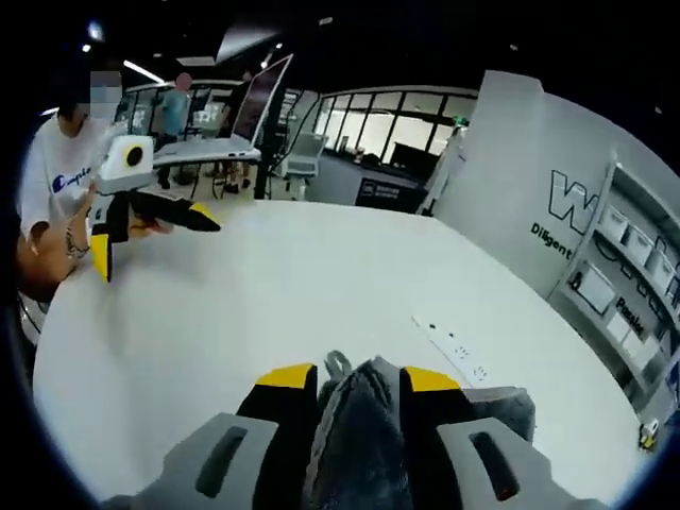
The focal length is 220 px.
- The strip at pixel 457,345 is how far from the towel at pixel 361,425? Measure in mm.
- Roughly 234 mm.
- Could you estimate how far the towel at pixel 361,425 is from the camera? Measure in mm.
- It's roughly 110 mm from the lens.
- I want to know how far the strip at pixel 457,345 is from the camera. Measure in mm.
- Roughly 289 mm from the viewpoint.
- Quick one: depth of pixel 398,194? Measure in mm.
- Somewhere near 2329 mm.
